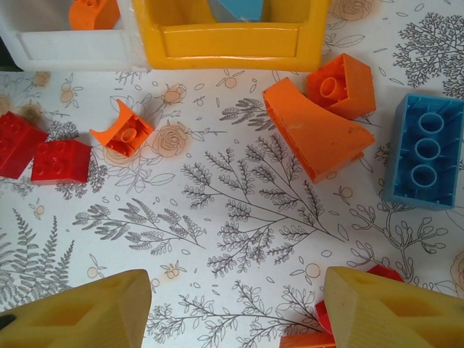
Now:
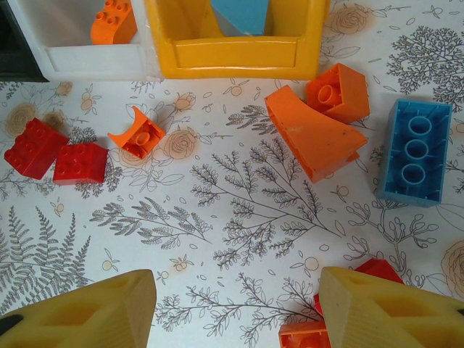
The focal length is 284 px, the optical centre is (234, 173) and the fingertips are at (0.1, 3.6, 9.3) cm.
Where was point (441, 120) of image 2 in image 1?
[454, 117]
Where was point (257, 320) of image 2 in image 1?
[255, 330]
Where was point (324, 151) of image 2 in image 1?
[328, 150]
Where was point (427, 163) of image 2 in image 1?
[437, 163]
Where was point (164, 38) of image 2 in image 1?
[151, 24]
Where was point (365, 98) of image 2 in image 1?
[371, 92]
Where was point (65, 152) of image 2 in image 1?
[43, 150]
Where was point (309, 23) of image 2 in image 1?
[312, 8]
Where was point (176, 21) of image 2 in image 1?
[164, 4]
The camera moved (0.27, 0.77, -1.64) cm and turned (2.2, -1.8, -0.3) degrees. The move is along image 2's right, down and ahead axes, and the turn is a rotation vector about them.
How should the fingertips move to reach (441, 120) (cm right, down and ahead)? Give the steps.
Same point in image 1: (454, 117)
Lens distortion: small
With the camera's turn undone = (454, 117) rotated by (-2.2, 1.8, 0.3) degrees = (467, 128)
Disparity in x = 467 − 441 = 26 px
Pixels from centre = 467 − 234 = 233 px
Depth = (focal length × move right − pixels from centre × move ahead) ÷ disparity = (284 × 0.27 − 233 × (-1.64)) ÷ 26 = (76.68 − (-382.12)) ÷ 26 = 458.8 ÷ 26 = 17.6 cm
Right of the camera ≈ 13.0 cm
Down from the camera ≈ -3.4 cm
From the fingertips = (right, down, depth) − fingertips = (13.0, -3.4, 17.6) − (0.1, 3.6, 9.3) = (12.9, -7.0, 8.3) cm
Between the fingers? no
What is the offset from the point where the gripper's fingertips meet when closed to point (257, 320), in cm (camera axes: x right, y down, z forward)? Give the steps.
Same point in image 1: (255, 330)
Lens distortion: small
With the camera's turn undone = (255, 330) rotated by (-2.2, 1.8, 0.3) degrees = (264, 345)
Disparity in y = 345 − 320 = 25 px
Pixels from centre = 345 − 173 = 172 px
Depth = (focal length × move down − pixels from centre × move ahead) ÷ disparity = (284 × 0.77 − 172 × (-1.64)) ÷ 25 = (218.68 − (-282.08)) ÷ 25 = 500.76 ÷ 25 = 20.0 cm
Right of the camera = (x − centre x) × depth ÷ focal length = (257 − 234) × 20.0 ÷ 284 = 1.6 cm
Down from the camera = (y − centre y) × depth ÷ focal length = (320 − 173) × 20.0 ÷ 284 = 10.4 cm
From the fingertips = (right, down, depth) − fingertips = (1.6, 10.4, 20.0) − (0.1, 3.6, 9.3) = (1.5, 6.8, 10.7) cm
Between the fingers? no
